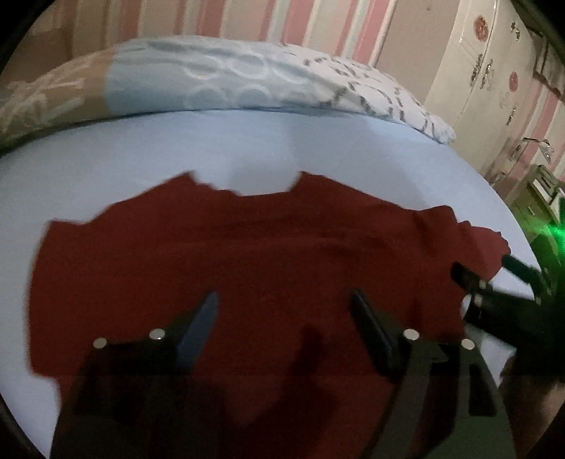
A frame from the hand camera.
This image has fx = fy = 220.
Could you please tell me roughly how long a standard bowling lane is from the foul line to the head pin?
A standard bowling lane is about 18.3 metres (60 feet) long from the foul line to the head pin.
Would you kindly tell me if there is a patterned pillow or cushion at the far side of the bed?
Yes, there is.
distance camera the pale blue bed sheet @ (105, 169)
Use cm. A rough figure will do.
23 cm
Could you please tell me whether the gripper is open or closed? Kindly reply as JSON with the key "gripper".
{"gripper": "open"}
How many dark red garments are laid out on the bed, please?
There is one dark red garment on the bed.
